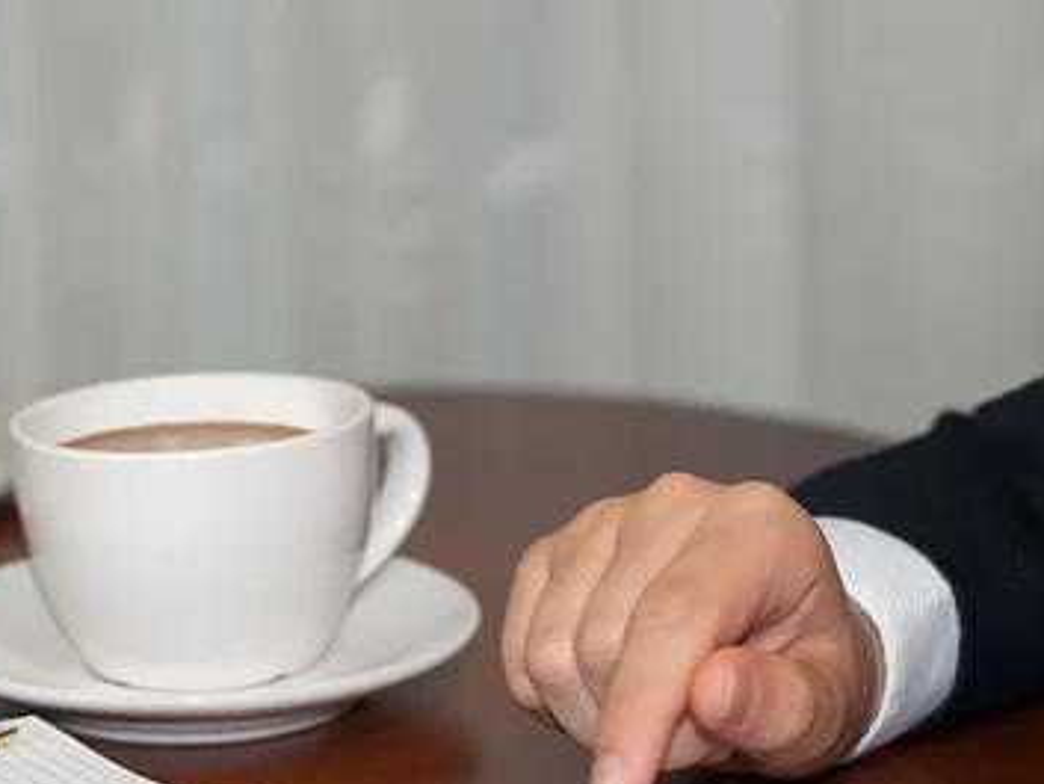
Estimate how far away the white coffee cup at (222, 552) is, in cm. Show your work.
Opposite edges: (13, 494), (428, 494)
True span: about 10.7 cm
Span in the image = 428 - 13 = 415 px
Focal length: about 4060 px
Depth = focal length * true span / span in the image = 4060 * 10.7 / 415 = 104.7 cm
